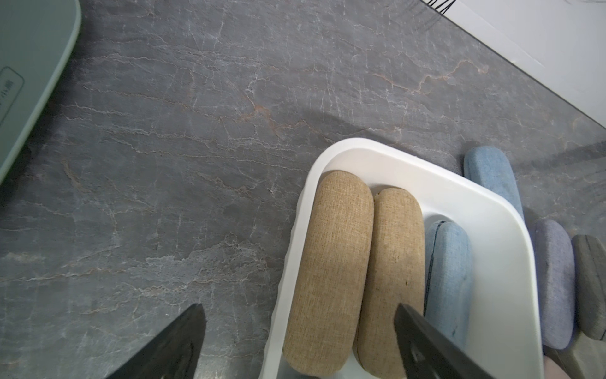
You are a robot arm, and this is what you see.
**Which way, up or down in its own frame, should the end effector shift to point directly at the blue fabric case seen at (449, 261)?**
In the gripper's own frame, pointing straight at the blue fabric case seen at (449, 261) requires the gripper to move down.

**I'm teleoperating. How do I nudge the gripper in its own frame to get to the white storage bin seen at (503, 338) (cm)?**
Go 20.1 cm to the right, 12.9 cm down and 6.3 cm forward.

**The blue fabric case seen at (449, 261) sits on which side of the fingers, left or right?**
I'm going with right.

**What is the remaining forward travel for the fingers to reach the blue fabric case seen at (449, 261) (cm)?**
About 10.3 cm.

